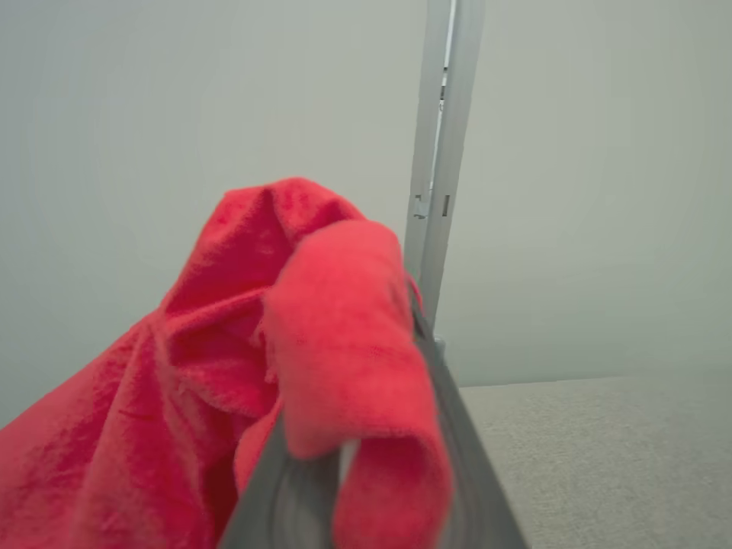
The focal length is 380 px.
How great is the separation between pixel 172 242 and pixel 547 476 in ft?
1.711

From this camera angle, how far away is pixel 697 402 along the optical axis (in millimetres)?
398

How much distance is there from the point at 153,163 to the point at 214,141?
8.6 centimetres

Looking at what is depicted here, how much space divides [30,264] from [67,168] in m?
0.156

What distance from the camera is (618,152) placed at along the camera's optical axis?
0.591 metres

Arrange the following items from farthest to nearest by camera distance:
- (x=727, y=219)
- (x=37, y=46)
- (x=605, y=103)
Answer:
(x=727, y=219), (x=605, y=103), (x=37, y=46)

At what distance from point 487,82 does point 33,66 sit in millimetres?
576

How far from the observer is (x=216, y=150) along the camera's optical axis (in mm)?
486

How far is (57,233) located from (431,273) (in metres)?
0.554

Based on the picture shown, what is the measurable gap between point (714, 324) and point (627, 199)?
1.402 feet

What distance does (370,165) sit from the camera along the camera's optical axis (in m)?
0.532

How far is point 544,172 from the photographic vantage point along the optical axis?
1.921ft

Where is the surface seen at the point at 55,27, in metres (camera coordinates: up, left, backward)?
(0.288, 0.362, -0.398)

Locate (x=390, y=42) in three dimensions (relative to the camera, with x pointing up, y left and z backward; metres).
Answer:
(0.302, -0.031, -0.469)

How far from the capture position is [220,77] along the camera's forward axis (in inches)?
17.78

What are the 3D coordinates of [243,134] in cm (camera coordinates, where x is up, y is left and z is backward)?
(18.6, 16.3, -48.4)

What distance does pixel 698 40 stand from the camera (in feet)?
1.724

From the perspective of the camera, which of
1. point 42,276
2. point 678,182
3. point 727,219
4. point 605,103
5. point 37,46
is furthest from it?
point 727,219

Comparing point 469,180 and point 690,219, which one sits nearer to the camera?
point 469,180

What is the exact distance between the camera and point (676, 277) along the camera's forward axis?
2.391 feet

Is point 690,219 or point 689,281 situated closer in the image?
point 690,219

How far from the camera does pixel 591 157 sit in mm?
587
